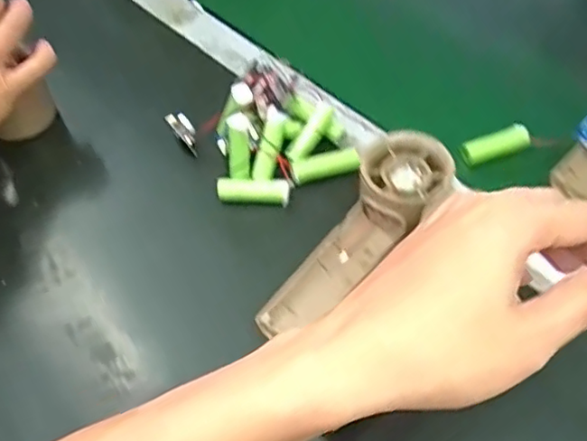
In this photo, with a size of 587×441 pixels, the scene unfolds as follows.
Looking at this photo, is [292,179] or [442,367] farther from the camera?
[292,179]

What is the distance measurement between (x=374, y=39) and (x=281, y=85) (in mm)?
641

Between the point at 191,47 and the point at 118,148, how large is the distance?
182mm

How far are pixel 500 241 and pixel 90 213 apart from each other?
669mm

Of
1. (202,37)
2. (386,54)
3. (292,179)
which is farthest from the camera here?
(386,54)

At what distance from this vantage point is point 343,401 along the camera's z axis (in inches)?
8.37

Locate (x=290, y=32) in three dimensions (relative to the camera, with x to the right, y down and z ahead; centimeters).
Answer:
(-0.5, -28.7, 94.0)

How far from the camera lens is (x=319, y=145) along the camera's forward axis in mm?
460

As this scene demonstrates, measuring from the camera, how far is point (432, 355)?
0.688 ft

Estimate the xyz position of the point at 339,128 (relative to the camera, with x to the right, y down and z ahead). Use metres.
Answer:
(0.034, -0.069, 0.465)

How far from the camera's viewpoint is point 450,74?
117.0cm

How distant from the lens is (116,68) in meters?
0.624

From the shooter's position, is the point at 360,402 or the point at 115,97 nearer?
the point at 360,402

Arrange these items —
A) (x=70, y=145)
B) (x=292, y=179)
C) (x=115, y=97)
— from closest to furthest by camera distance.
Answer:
(x=292, y=179) < (x=70, y=145) < (x=115, y=97)

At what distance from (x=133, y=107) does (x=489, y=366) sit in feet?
1.813

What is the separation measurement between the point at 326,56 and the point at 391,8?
13.6 cm

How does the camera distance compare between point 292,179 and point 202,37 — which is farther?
point 202,37

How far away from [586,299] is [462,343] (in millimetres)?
54

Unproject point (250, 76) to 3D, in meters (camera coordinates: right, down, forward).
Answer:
(-0.031, -0.106, 0.451)

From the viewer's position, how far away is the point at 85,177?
520mm

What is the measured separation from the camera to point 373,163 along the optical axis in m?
0.389

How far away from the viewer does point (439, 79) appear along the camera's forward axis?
1.159m

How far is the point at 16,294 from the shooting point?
40.9 cm
